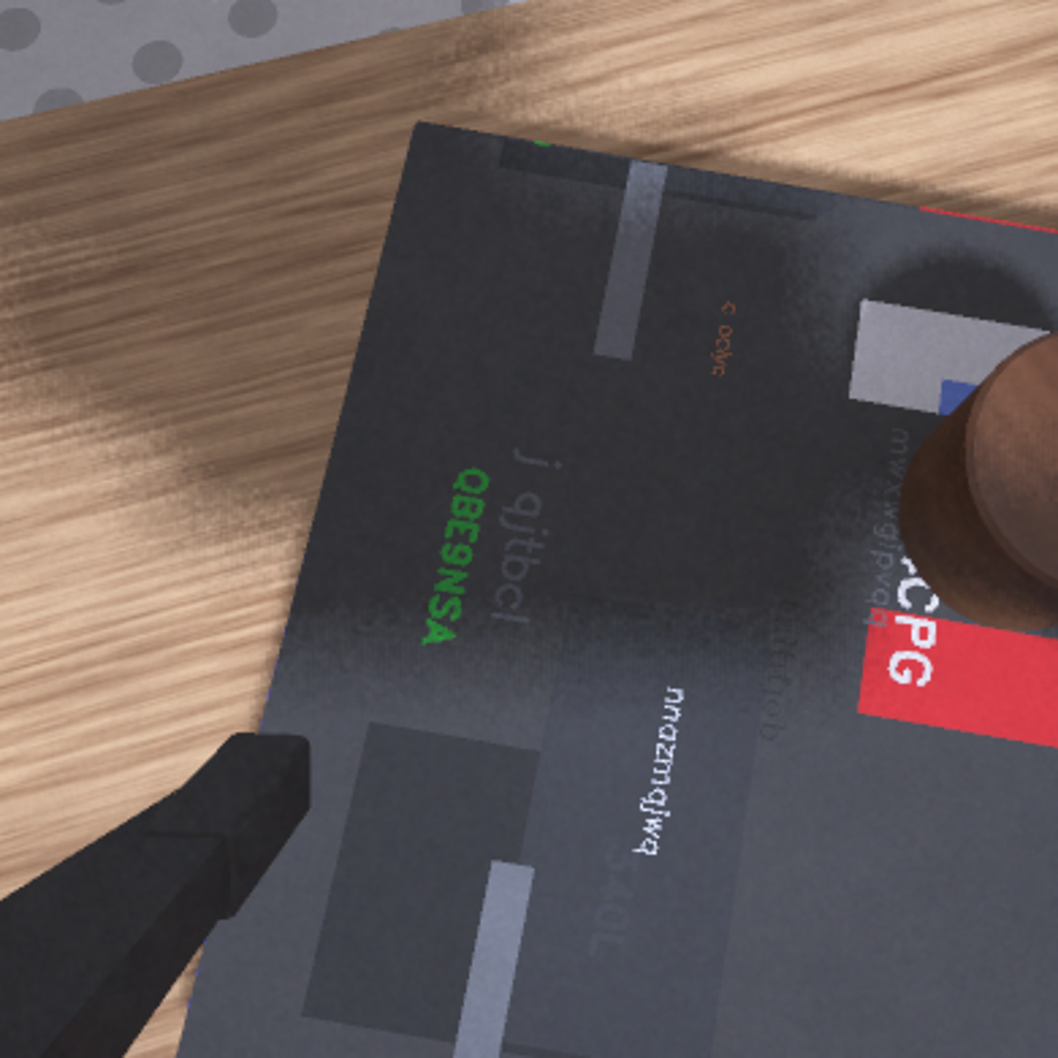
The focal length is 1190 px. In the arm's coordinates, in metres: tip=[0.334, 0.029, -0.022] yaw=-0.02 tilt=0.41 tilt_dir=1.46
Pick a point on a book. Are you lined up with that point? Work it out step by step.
Book: pixel (766, 695)
Where the gripper would land: (747, 778)
Gap right in the picture ≈ 0.003 m
Gap up in the picture ≈ 0.011 m
Picture right, in the arm's axes = (cos(yaw), sin(yaw)) = (cos(-0.02), sin(-0.02)) = (1.000, -0.020)
Picture up, in the arm's axes = (-sin(yaw), cos(yaw)) = (0.020, 1.000)
Move = gap right * picture right + gap up * picture up = 0.003 * (1.000, -0.020) + 0.011 * (0.020, 1.000) = (0.003, 0.011) m
Goal = tip + move = (0.334, 0.029) + (0.003, 0.011) = (0.337, 0.040) m
Length of the move = sqrt(0.003^2 + 0.011^2) = 0.011 m
Lined up (within 0.02 m)? 0.011 < 0.02, so yes
